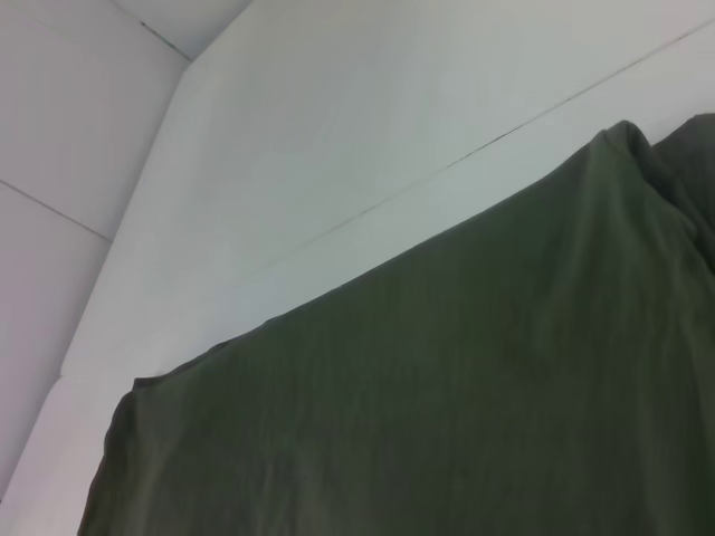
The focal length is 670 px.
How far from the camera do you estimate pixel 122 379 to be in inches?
27.77

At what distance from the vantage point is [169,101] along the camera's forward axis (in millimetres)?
1165

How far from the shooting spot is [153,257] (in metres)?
0.827

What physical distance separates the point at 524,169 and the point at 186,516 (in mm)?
323

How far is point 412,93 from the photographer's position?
1.709 feet

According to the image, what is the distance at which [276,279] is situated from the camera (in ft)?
1.784

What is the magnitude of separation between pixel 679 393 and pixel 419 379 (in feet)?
0.464

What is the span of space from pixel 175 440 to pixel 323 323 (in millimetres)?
176

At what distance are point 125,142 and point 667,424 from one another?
101.5 centimetres

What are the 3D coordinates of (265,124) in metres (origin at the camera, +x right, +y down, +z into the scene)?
(-0.109, -0.162, 0.749)

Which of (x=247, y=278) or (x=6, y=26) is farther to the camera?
(x=6, y=26)

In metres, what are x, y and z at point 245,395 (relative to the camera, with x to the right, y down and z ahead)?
(-0.086, 0.090, 0.490)

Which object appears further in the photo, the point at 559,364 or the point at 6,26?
the point at 6,26

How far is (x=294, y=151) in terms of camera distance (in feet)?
2.117

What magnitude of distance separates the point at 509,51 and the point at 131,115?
0.824 m

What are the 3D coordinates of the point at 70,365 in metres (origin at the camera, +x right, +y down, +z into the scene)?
(-0.373, 0.121, 0.870)

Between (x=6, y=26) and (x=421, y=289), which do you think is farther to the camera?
(x=6, y=26)

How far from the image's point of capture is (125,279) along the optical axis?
0.871 m

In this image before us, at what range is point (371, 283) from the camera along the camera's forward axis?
437mm

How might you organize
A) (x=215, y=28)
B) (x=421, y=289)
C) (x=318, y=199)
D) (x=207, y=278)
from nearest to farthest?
(x=421, y=289)
(x=318, y=199)
(x=207, y=278)
(x=215, y=28)

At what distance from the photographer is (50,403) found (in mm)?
856

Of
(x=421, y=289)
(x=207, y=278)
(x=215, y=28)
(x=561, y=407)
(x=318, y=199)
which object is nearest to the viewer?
(x=561, y=407)

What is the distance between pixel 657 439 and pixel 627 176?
0.107 metres
